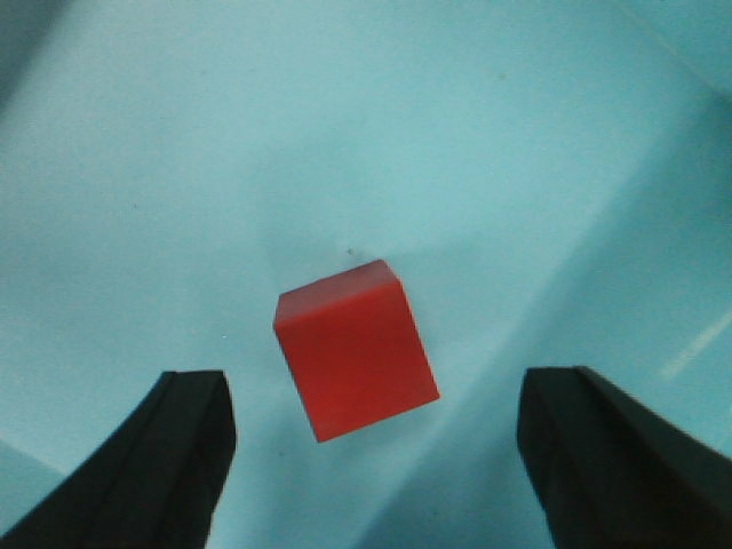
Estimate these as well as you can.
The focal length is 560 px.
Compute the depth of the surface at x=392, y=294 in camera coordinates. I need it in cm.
14.8 centimetres
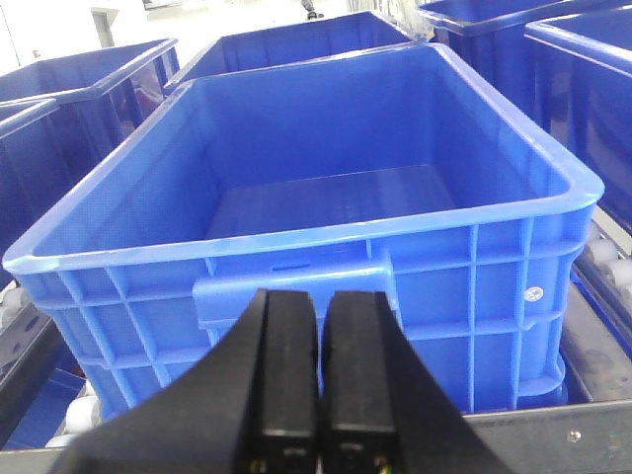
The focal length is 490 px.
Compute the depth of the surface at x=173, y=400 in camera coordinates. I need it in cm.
7.4 centimetres
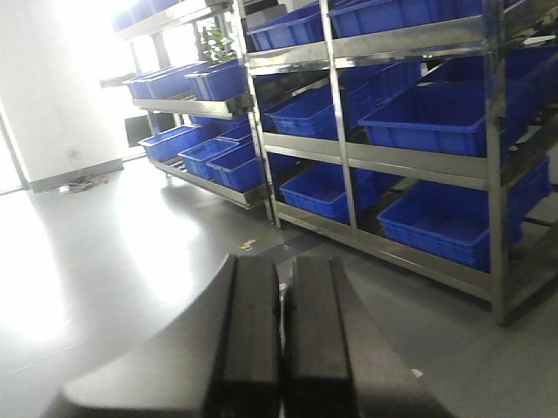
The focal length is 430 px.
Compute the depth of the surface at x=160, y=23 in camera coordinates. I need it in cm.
249.2 centimetres
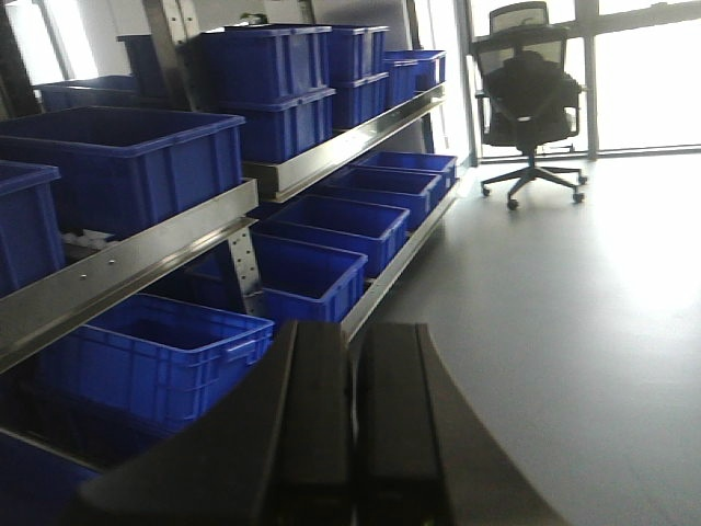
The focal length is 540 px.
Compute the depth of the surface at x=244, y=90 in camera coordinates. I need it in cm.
137.3 centimetres
